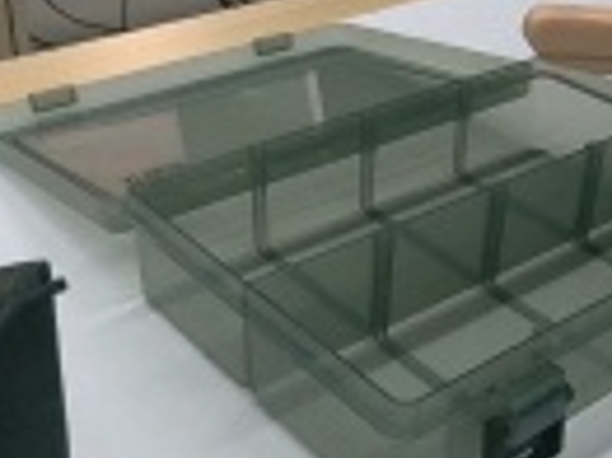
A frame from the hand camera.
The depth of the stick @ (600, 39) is 10.6 inches.
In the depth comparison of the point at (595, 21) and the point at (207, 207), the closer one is the point at (595, 21).
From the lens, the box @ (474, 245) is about 12.8 inches away.
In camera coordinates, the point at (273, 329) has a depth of 10.0 inches.
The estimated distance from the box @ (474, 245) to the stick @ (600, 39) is 3.3 inches.
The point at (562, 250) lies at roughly 14.1 inches from the camera.
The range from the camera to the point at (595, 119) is 15.7 inches.
